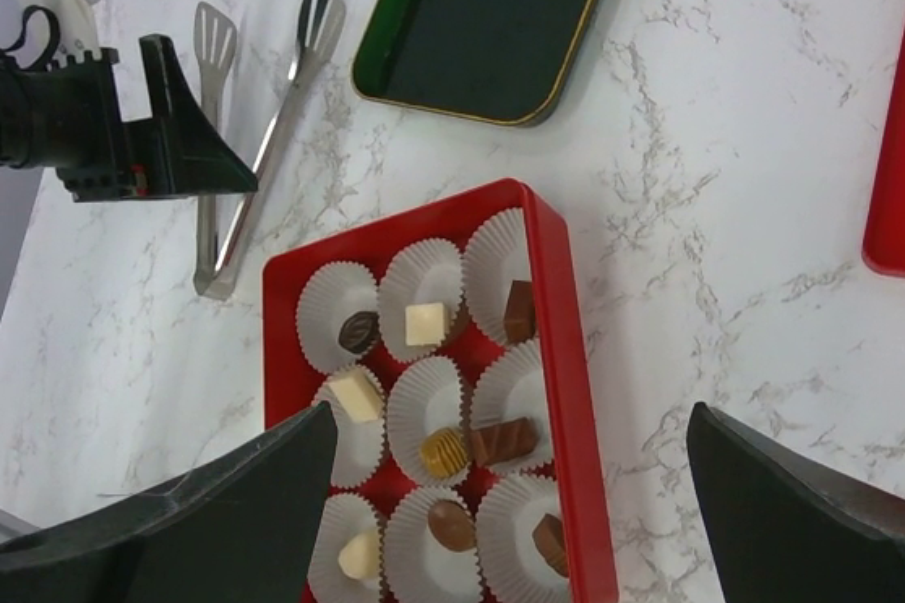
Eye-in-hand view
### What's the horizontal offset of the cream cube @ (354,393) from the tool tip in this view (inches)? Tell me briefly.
Estimate: 4.1 inches to the left.

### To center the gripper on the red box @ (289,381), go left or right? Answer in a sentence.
I'd say left.

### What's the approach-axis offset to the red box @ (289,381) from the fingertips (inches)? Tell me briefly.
6.9 inches ahead.

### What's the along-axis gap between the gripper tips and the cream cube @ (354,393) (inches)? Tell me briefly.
6.5 inches from the fingertips.

